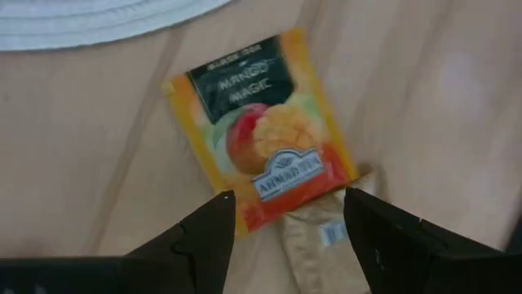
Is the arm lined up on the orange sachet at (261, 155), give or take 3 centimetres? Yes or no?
Yes.
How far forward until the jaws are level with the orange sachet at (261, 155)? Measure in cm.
1.5 centimetres.
